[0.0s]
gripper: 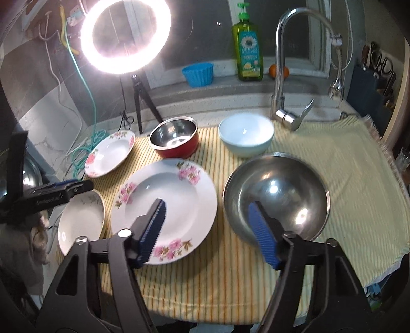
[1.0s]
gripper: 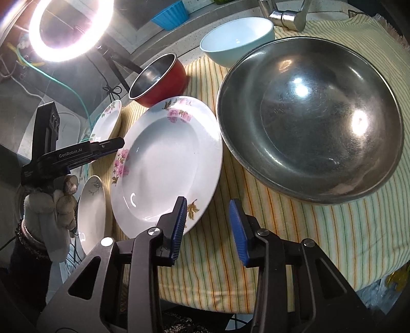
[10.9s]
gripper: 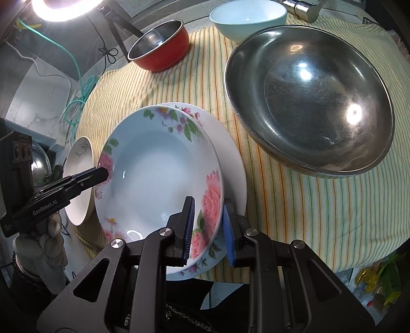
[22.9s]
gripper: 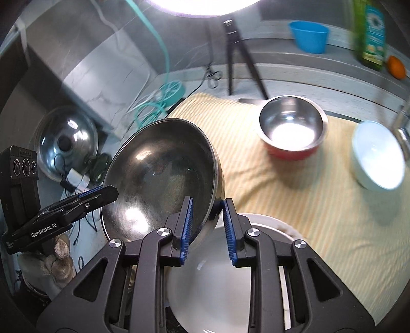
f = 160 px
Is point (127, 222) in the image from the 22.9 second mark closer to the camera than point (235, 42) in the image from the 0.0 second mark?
Yes.
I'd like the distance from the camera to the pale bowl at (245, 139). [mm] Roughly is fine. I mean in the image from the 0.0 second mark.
317 mm.
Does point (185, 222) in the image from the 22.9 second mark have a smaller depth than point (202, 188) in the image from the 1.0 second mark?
Yes.
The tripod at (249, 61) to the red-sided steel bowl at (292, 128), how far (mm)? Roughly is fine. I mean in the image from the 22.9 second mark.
172 mm.
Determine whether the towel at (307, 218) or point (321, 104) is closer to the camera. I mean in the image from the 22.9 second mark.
The towel at (307, 218).
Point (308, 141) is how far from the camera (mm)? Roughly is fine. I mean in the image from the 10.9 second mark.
125 mm.
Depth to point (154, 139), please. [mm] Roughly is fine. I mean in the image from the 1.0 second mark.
239 mm.
